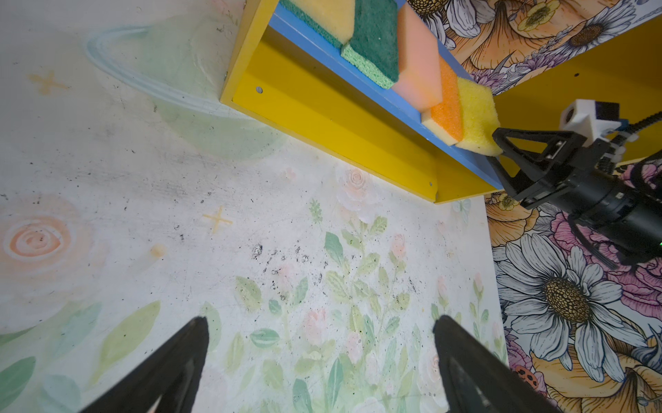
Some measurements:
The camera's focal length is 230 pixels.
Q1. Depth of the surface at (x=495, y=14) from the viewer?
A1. about 49.2 cm

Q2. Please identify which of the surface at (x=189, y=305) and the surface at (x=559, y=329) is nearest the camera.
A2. the surface at (x=189, y=305)

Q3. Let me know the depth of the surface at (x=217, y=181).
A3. about 27.8 cm

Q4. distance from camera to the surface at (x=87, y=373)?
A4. about 19.0 cm

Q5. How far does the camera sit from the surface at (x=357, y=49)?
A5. about 22.5 cm

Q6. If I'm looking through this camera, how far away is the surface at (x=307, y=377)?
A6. about 29.4 cm

